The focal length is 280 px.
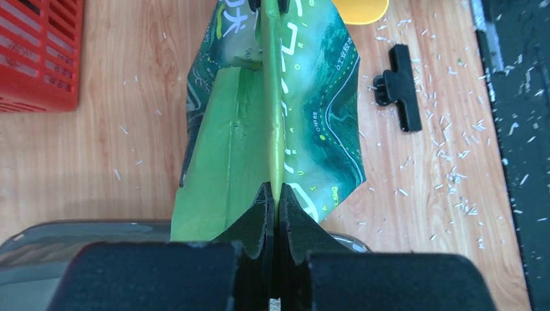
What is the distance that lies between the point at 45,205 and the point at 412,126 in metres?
0.41

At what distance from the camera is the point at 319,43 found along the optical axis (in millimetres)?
186

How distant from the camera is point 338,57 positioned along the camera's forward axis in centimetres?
20.0

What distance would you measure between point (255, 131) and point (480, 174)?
27.8 cm

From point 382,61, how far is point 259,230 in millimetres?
300

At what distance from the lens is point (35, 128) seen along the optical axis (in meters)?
0.32

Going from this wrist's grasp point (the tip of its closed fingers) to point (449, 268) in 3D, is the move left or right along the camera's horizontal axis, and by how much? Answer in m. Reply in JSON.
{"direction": "right", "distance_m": 0.021}

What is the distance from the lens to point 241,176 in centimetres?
16.1

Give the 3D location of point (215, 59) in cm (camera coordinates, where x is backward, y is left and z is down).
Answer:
(-18.9, 4.4, -6.7)

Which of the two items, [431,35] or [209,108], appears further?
[431,35]

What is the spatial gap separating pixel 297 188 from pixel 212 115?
69mm

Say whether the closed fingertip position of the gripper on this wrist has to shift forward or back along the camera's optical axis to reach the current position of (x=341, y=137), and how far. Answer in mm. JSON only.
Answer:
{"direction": "forward", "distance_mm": 57}

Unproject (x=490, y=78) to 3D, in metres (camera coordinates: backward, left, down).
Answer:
(-0.320, -0.243, -0.093)

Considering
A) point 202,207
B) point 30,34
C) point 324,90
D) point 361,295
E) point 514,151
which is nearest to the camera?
point 361,295

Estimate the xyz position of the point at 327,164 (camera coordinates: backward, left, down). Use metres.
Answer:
(-0.179, -0.030, 0.004)

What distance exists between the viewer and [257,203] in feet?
0.38

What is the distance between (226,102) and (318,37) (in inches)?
2.92

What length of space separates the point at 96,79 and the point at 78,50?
3.3 cm

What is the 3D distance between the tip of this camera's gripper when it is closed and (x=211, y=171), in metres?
0.04

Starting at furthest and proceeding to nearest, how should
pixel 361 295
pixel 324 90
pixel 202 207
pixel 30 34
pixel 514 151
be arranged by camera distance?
1. pixel 514 151
2. pixel 30 34
3. pixel 324 90
4. pixel 202 207
5. pixel 361 295

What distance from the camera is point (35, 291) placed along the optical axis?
188mm

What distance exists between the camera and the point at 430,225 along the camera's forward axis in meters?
0.30

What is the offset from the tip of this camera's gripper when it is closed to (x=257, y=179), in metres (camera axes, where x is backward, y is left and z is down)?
(-0.008, 0.011, -0.005)

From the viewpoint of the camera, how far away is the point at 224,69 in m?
0.18

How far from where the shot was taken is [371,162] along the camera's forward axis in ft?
1.02

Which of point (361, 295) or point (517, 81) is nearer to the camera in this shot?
point (361, 295)
